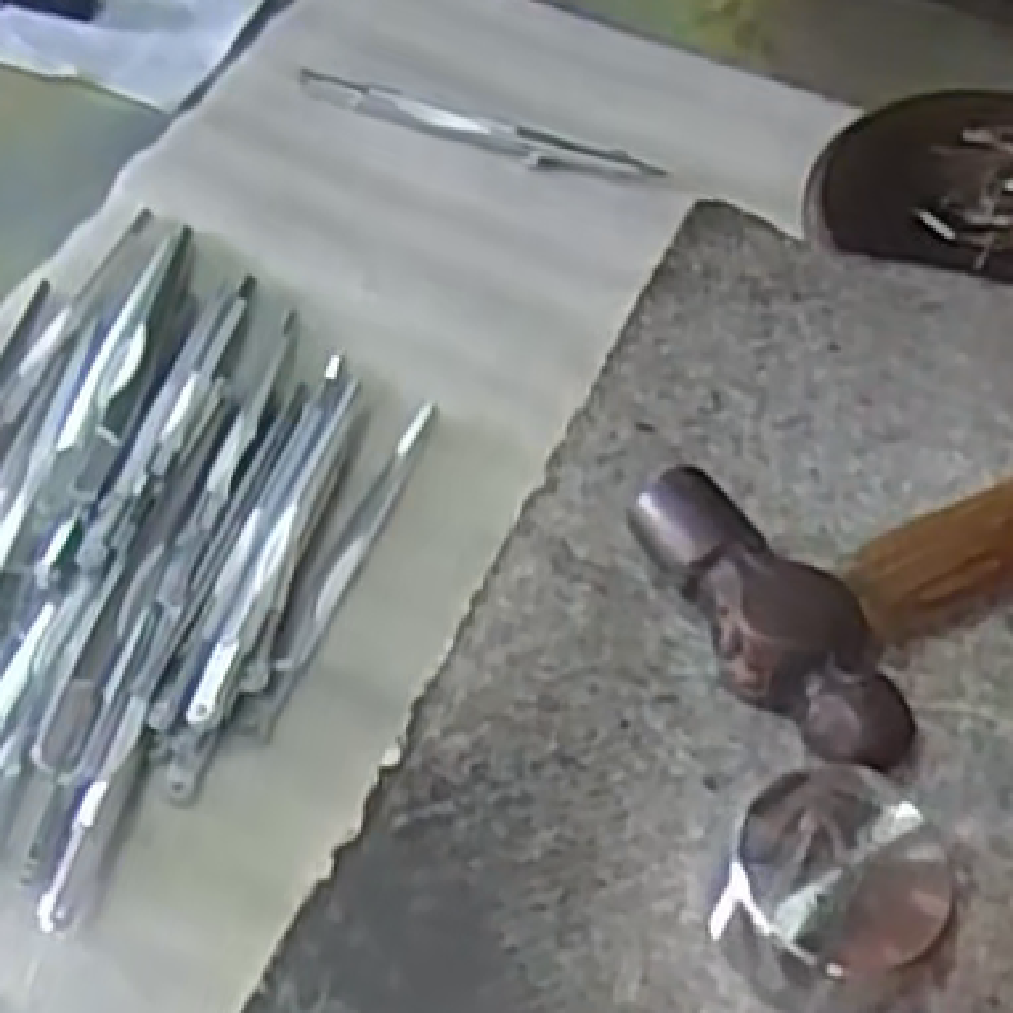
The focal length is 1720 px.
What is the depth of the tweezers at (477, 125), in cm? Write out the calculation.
Edges: (298, 74), (664, 180)
Actual span across the line of sight: about 10.8 cm
Span in the image = sqrt((664 - 298)^2 + (180 - 74)^2) = 381 px
Distance from the camera = focal length * actual span / span in the image = 1720 * 10.8 / 381 = 48.8 cm
